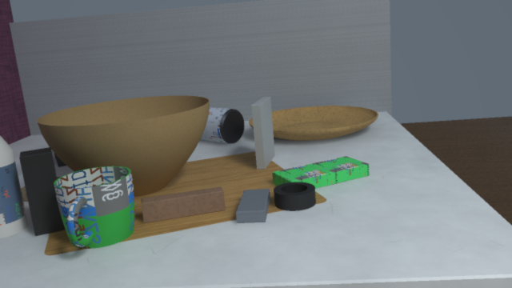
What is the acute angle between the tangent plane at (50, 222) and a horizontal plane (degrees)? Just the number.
90
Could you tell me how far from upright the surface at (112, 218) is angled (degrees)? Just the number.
5
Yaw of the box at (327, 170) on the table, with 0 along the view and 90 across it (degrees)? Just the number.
66
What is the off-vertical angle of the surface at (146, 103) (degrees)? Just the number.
9
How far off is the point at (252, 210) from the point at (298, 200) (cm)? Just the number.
5.7
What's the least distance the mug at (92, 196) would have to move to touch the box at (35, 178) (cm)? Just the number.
1.7
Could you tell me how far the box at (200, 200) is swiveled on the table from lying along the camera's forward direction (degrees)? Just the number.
78
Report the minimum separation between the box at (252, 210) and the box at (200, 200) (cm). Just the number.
1.9
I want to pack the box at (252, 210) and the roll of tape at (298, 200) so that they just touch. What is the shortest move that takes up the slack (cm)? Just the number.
0.7
